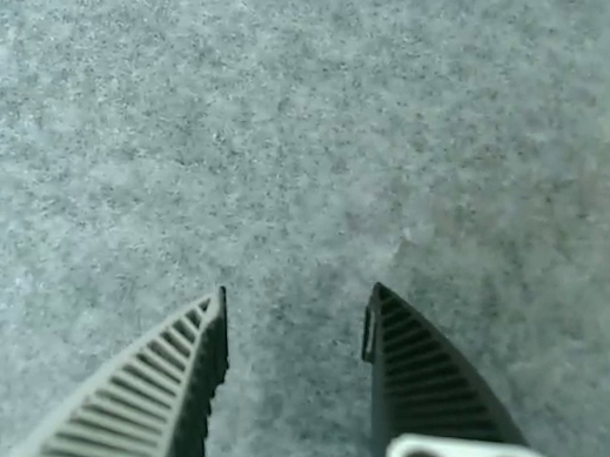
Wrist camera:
the surface at [493, 271] z-depth (mm): 164
the surface at [287, 264] camera range (mm): 163
the surface at [440, 293] z distance from camera (mm): 162
lens-to-surface at [518, 27] distance (mm): 184
